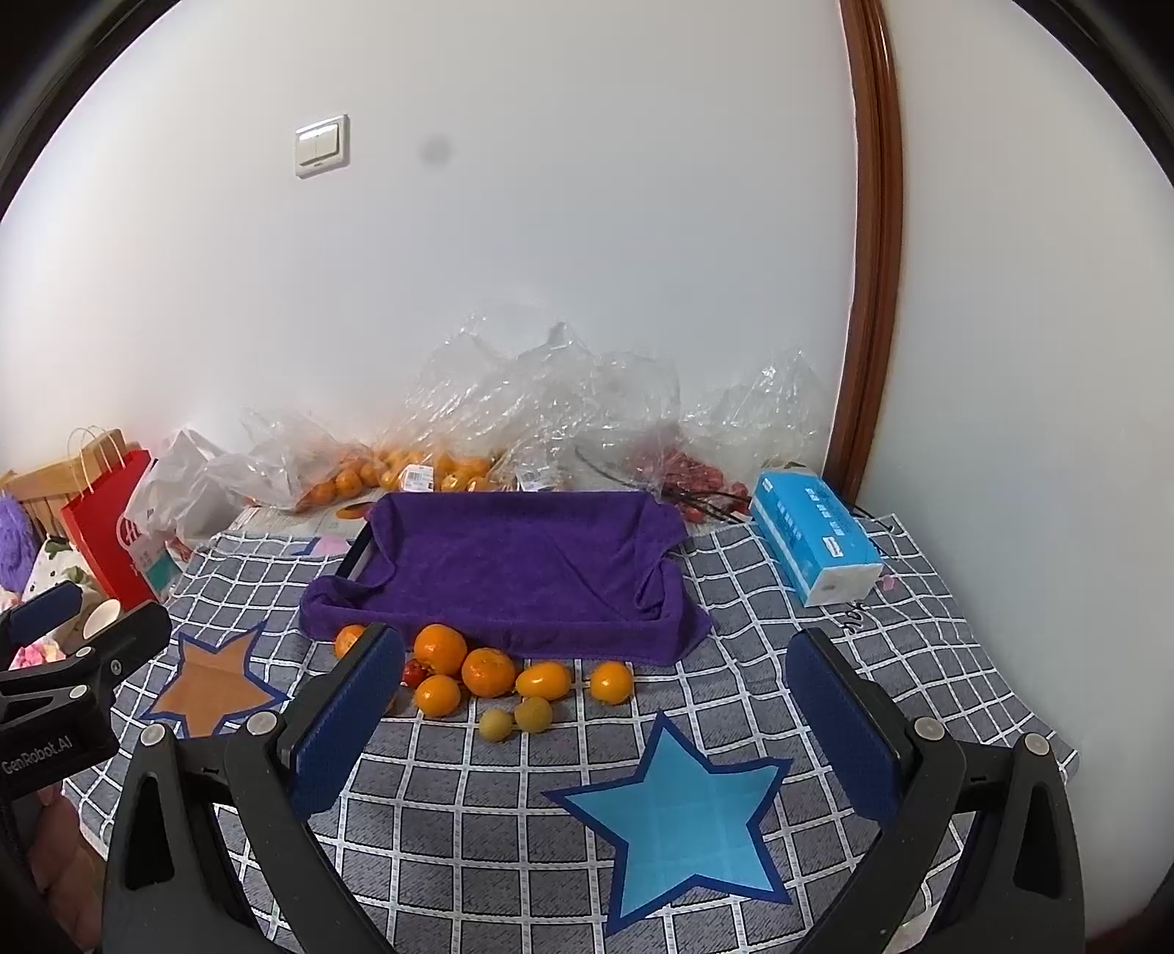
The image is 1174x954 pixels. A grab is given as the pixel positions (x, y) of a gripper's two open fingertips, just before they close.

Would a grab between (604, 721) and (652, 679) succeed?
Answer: No

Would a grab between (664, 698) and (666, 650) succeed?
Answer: No

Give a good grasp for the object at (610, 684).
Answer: [[577, 686], [645, 688]]

